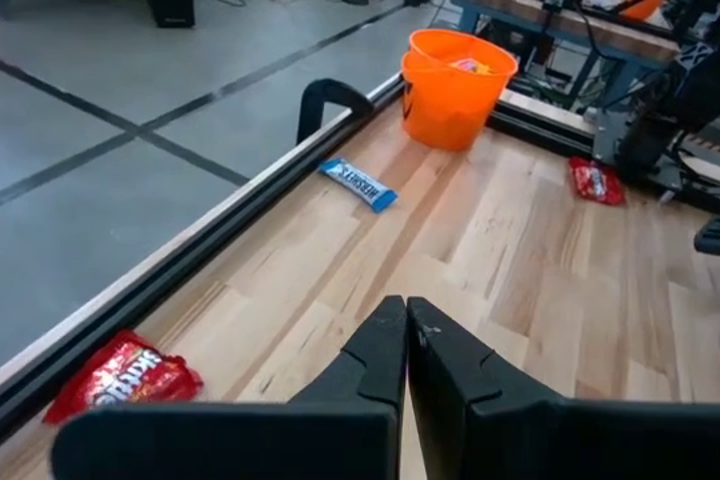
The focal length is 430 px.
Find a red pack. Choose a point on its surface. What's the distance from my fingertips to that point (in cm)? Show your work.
Where the fingertips would meet: at (409, 319), depth: about 11.0 cm
Red pack: at (596, 182), depth: about 58.7 cm
Forward = object depth - fingertip depth = 58.7 - 11.0 = 47.7 cm
Right of the fingertips: about 30.0 cm
Down from the fingertips: about -10.3 cm
Straight-line distance = sqrt(forward^2 + right^2 + down^2) = sqrt(47.7^2 + 30.0^2 + (-10.3)^2) = 57.3 cm
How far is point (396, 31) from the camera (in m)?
3.786
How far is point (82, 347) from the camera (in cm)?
28.3
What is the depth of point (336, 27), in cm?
356.7
